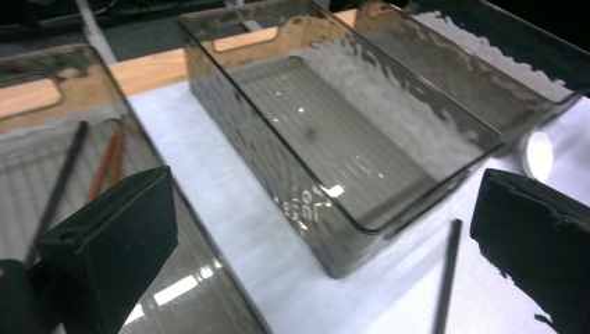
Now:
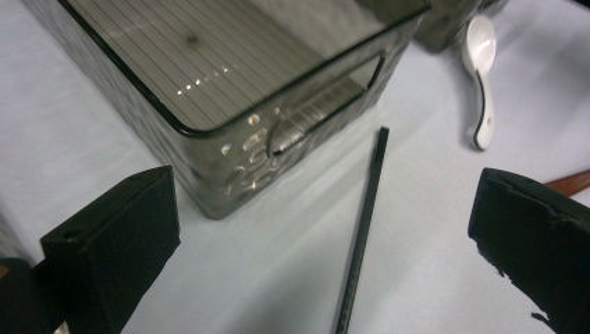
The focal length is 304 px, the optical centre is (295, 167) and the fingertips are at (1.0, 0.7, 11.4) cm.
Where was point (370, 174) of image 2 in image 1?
[448, 257]
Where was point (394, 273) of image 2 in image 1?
out of view
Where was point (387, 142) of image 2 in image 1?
[461, 232]
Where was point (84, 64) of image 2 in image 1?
[239, 147]
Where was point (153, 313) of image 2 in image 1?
out of view
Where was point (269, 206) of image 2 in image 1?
[372, 273]
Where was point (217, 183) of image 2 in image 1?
[356, 256]
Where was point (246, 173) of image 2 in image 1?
[370, 250]
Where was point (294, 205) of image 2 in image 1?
[391, 274]
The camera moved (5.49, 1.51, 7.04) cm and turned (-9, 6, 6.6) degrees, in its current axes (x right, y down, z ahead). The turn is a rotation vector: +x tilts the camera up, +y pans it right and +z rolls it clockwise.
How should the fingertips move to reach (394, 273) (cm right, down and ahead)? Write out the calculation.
Match in image 1: out of view, so can't triangulate
Depth ≈ 16.1 cm
Right of the camera = (x - centre x) · depth / focal length = (394 - 295) · 16.1 / 304 = 5.2 cm
Down from the camera = (y - centre y) · depth / focal length = (273 - 167) · 16.1 / 304 = 5.6 cm
From the fingertips = (right, down, depth) - fingertips = (5.2, 5.6, 16.1) - (1.0, 0.7, 11.4) = (4.2, 4.9, 4.7) cm
Between the fingers? no
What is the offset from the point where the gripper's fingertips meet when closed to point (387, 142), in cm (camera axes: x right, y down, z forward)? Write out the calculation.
Match in image 1: (461, 232)
Lens distortion: small
With the camera's turn undone = (461, 232) rotated by (9, -6, -6.6) degrees = (423, 165)
Parallax in x = 423 - 387 = 36 px
Pixels from centre = 423 - 295 = 128 px
Depth = (focal length · move right - pixels from centre · move ahead) / parallax = (304 · 5.49 - 128 · 7.04) / 36 = (1668.96 - 901.12) / 36 = 767.84 / 36 = 21.3 cm
Right of the camera = (x - centre x) · depth / focal length = (387 - 295) · 21.3 / 304 = 6.4 cm
Down from the camera = (y - centre y) · depth / focal length = (142 - 167) · 21.3 / 304 = -1.8 cm
From the fingertips = (right, down, depth) - fingertips = (6.4, -1.8, 21.3) - (1.0, 0.7, 11.4) = (5.4, -2.5, 9.9) cm
Between the fingers? no
